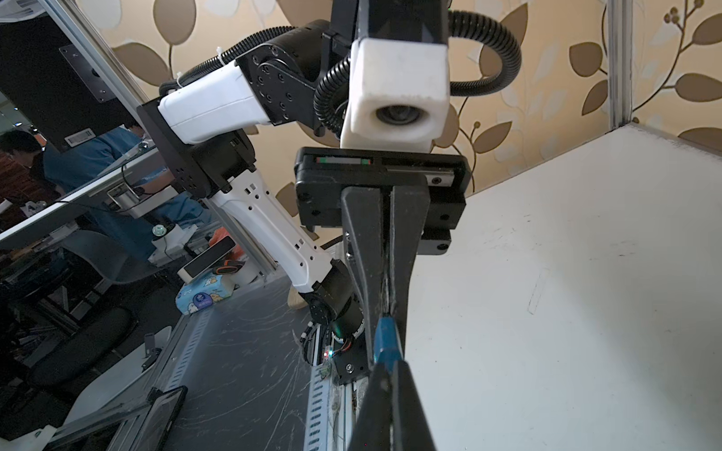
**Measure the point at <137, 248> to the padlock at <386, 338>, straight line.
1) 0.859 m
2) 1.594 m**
2

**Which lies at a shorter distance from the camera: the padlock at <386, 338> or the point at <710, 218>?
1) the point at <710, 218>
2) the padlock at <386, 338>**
2

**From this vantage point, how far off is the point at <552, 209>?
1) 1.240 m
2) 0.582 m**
2

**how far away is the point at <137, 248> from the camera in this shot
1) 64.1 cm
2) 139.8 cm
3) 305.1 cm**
2

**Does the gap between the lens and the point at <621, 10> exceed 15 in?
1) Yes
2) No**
1

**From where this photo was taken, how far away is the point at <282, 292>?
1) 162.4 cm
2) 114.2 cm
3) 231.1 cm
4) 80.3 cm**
4

